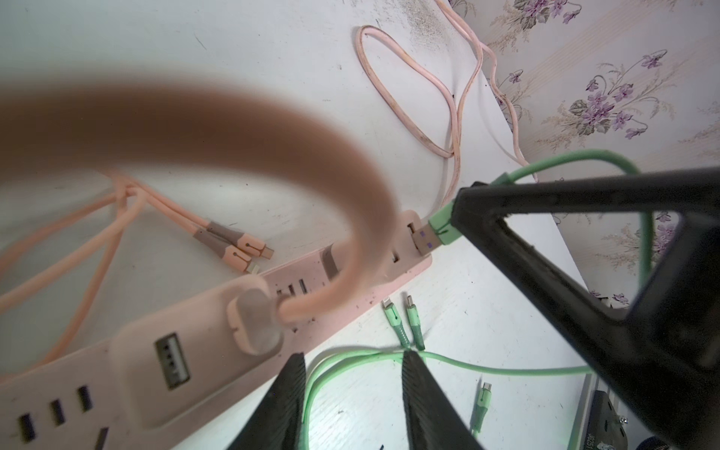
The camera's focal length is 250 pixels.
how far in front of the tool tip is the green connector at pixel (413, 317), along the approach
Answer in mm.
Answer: Around 84mm
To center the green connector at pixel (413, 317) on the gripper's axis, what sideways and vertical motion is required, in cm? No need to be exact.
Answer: Right 5cm, down 7cm
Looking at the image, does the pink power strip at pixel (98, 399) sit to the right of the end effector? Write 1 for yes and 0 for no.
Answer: 0
